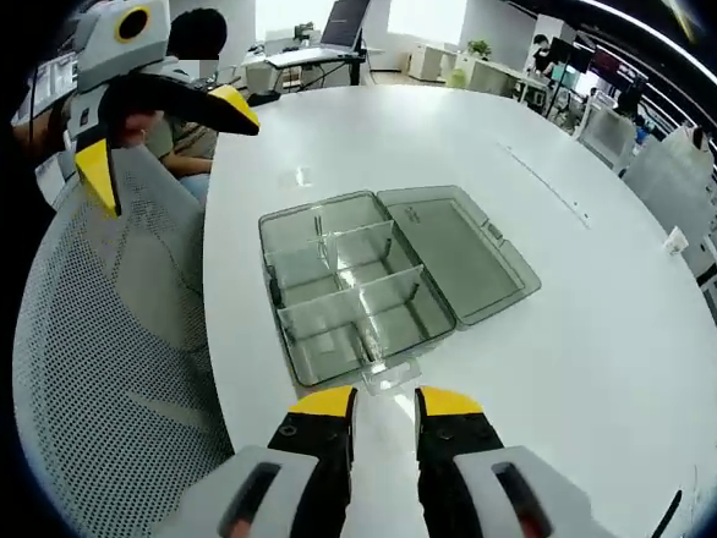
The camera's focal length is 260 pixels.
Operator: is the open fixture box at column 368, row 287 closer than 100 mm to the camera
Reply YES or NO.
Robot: NO
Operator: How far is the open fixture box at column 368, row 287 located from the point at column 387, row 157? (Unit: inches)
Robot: 11.2 in
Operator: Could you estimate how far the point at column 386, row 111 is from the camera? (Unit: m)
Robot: 0.531 m
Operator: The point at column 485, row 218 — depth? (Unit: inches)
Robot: 10.5 in
